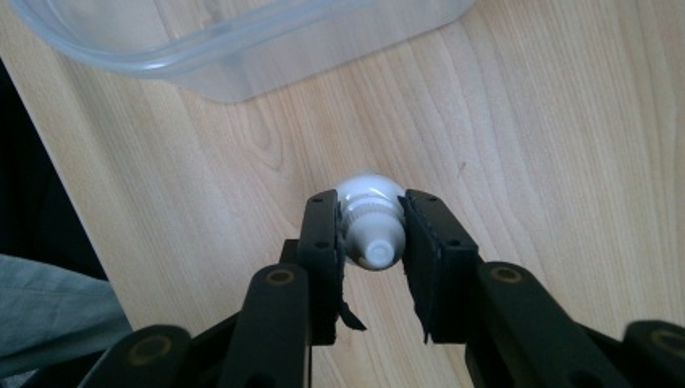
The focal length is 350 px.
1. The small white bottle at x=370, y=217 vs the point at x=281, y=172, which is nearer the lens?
small white bottle at x=370, y=217
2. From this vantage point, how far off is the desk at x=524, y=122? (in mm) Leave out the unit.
207
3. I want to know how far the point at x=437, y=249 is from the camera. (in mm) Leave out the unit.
75
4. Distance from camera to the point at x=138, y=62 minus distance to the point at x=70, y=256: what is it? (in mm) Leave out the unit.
-183
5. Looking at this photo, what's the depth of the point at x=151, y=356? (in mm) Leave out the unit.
53
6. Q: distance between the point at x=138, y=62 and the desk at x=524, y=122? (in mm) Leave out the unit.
198
